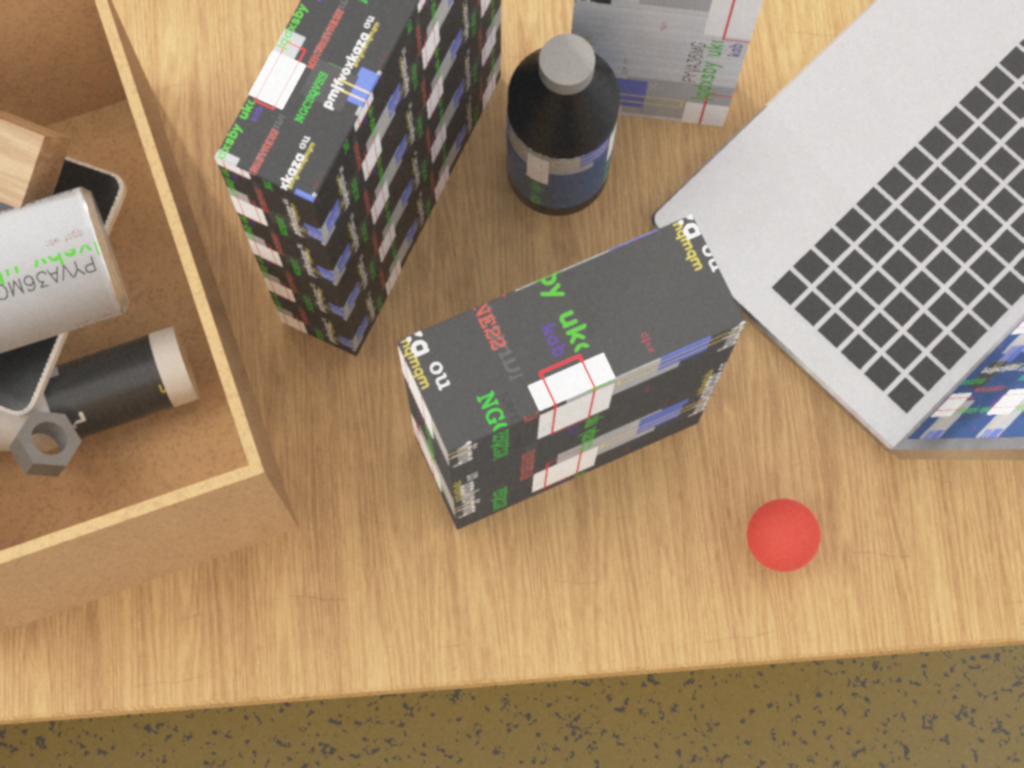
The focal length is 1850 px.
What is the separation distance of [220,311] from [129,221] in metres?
0.122

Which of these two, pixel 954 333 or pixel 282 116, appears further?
pixel 954 333

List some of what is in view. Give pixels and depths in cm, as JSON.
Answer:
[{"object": "box", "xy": [570, 370], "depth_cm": 89.4}]

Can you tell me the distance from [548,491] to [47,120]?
0.387 m

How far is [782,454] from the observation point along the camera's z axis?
1112 mm

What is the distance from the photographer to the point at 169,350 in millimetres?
1075

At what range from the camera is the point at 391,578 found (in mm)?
1092

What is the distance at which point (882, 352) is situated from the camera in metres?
1.116

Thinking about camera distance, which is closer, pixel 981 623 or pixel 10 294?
pixel 10 294

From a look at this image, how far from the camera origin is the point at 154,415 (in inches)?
43.78

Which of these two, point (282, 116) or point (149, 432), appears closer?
point (282, 116)

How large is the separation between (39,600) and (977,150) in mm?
623

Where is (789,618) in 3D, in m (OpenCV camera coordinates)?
(0.163, 0.138, 1.089)

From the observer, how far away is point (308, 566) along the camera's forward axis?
3.588 ft

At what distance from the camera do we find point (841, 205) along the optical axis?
1139 millimetres

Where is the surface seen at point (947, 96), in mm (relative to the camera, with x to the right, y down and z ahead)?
(272, -179, 1157)

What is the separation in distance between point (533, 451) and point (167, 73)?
1.244 feet

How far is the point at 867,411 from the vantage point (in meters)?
1.107
